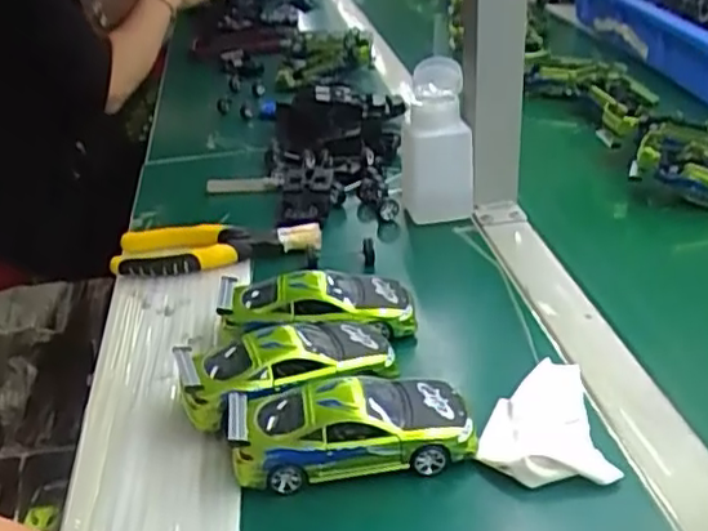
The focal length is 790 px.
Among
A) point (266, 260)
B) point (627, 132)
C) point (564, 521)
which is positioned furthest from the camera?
point (627, 132)

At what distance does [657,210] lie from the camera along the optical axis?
0.728m

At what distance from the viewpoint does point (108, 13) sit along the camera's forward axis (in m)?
1.417

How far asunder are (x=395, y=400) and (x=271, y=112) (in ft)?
1.966

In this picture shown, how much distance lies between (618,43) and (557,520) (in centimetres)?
87.1

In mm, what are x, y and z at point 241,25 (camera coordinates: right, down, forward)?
(-200, -428, 1401)

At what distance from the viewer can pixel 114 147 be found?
3.973 feet

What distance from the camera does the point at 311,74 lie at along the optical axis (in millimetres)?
1065

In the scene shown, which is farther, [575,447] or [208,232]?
[208,232]

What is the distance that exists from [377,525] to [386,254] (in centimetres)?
30.6

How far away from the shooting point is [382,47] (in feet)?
4.505

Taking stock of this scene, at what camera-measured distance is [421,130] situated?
65.3 cm

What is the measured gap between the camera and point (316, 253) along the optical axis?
632mm

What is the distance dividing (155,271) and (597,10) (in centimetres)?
80.3

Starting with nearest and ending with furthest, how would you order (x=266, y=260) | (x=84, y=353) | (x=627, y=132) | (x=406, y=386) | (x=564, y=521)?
1. (x=564, y=521)
2. (x=406, y=386)
3. (x=266, y=260)
4. (x=627, y=132)
5. (x=84, y=353)

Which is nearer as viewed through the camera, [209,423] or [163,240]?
[209,423]

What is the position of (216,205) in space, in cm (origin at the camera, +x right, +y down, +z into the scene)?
(-13.7, -6.0, 78.1)

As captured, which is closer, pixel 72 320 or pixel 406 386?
pixel 406 386

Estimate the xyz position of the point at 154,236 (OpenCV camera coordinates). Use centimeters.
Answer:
(-16.7, -2.4, 65.4)

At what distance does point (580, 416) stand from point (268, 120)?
61.2 cm

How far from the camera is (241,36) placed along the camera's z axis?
1353mm

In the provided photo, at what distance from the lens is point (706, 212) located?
27.14 inches

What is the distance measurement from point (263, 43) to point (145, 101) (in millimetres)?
854
